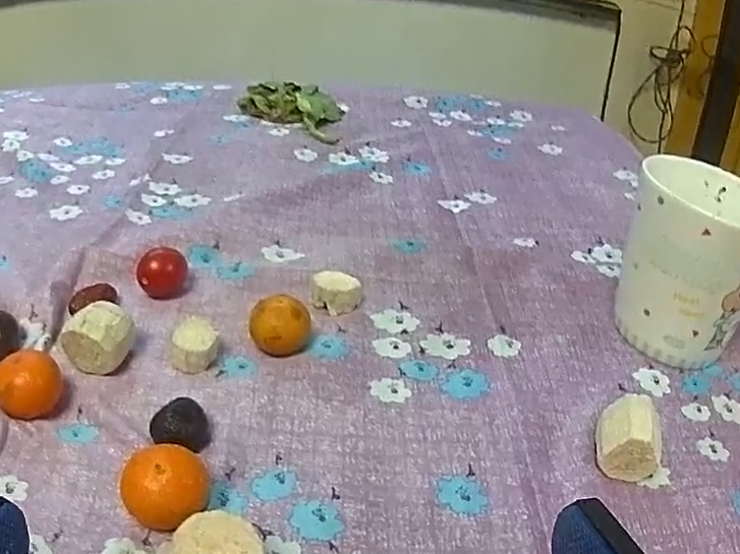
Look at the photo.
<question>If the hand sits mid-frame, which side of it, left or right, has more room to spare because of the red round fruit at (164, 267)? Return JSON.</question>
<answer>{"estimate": "right"}</answer>
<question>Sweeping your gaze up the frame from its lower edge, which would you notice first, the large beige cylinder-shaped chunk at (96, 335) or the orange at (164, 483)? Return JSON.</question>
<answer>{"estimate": "the orange"}</answer>
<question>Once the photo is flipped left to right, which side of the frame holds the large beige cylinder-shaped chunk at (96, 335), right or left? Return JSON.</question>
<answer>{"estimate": "right"}</answer>
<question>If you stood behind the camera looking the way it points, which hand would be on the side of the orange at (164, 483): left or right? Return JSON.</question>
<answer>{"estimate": "left"}</answer>
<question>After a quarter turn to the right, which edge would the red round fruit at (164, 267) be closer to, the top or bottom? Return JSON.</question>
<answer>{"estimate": "top"}</answer>
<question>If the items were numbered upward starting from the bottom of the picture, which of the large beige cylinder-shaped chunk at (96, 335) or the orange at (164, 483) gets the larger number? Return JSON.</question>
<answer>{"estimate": "the large beige cylinder-shaped chunk"}</answer>
